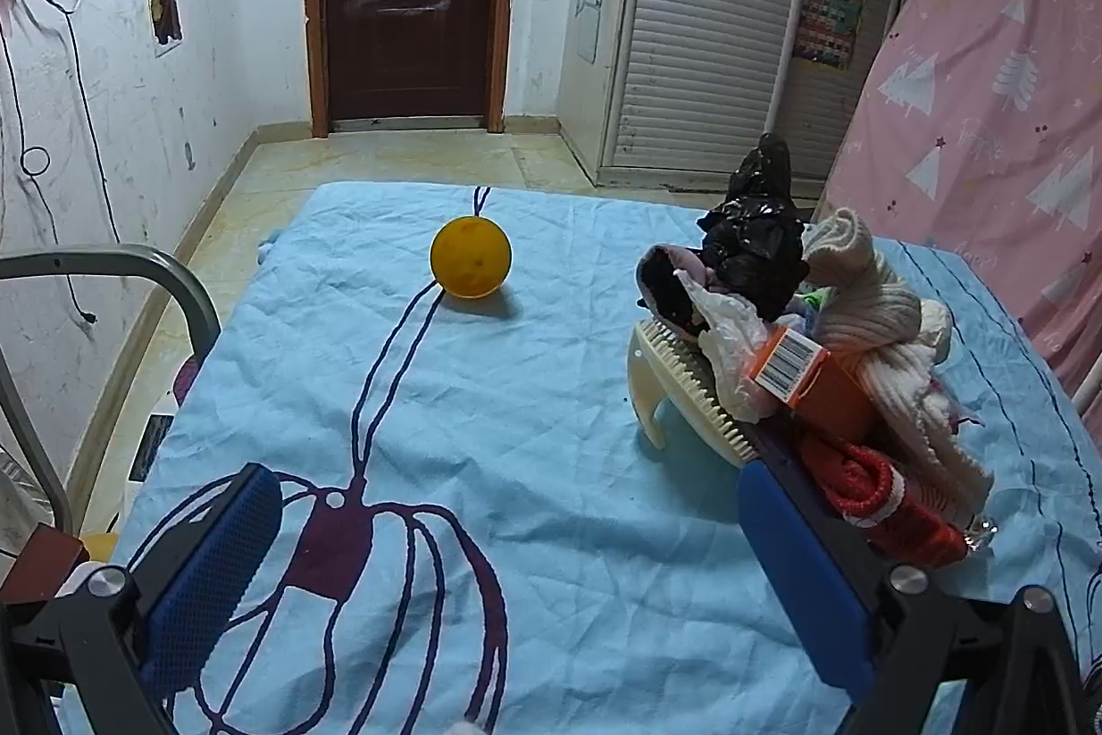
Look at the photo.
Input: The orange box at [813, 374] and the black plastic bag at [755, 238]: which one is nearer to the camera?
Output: Between the black plastic bag at [755, 238] and the orange box at [813, 374], the nearer to the camera turns out to be the orange box.
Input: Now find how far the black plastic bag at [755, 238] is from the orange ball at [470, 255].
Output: A straight line from the orange ball at [470, 255] to the black plastic bag at [755, 238] would be 0.139 metres long.
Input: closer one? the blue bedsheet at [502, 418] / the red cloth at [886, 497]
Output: The nearer to the camera, of the blue bedsheet at [502, 418] and the red cloth at [886, 497], is the red cloth.
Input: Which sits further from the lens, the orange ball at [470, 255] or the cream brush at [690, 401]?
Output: When the cream brush at [690, 401] and the orange ball at [470, 255] are compared by camera distance, the farther is the orange ball.
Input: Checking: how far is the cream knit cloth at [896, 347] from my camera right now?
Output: The distance from the camera to the cream knit cloth at [896, 347] is 0.193 metres.
